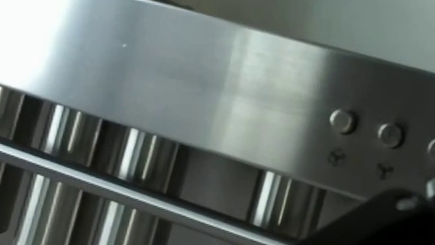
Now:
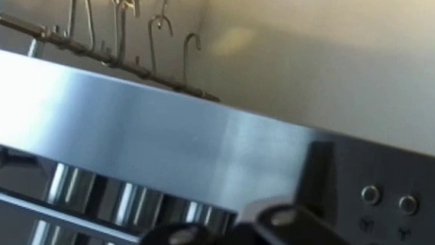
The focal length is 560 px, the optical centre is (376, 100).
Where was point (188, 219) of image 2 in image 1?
[130, 148]
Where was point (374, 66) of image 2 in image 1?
out of view
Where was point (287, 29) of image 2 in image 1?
out of view
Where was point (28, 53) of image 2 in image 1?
out of view
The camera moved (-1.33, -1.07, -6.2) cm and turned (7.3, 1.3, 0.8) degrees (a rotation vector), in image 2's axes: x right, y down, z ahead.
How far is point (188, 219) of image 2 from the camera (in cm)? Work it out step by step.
Match in image 1: (130, 148)
Lens distortion: small
With the camera's turn undone = (130, 148) rotated by (-7.3, -1.3, -0.8) degrees = (111, 226)
Disparity in x = 111 - 188 = -77 px
Pixels from centre = 111 - 376 = -265 px
Depth = (focal length × move right - pixels from centre × move ahead) / disparity = (560 × (-1.33) - (-265) × (-6.2)) / (-77) = (-744.8 - 1643) / (-77) = -2387.8 / (-77) = 31.0 cm
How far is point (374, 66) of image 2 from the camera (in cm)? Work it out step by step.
Match in image 1: out of view, so can't triangulate
Depth ≈ 78.0 cm
